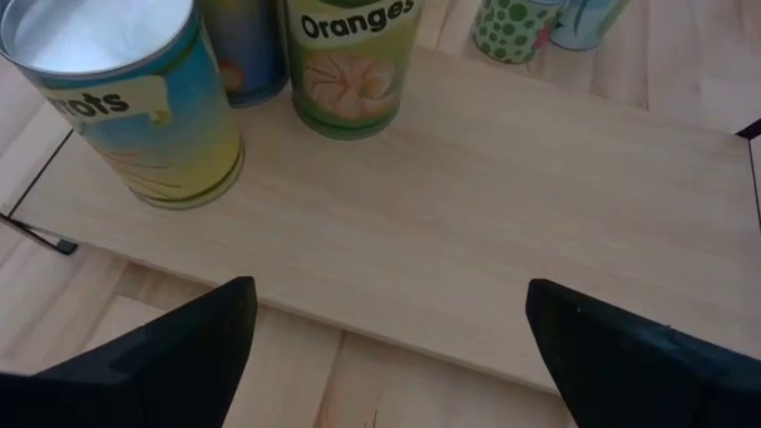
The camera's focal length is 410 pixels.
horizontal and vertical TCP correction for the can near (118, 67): 90 mm left; 61 mm up.
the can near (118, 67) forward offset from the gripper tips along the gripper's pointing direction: 45 mm.
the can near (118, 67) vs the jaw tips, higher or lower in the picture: Higher.
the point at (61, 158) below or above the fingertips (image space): Above.
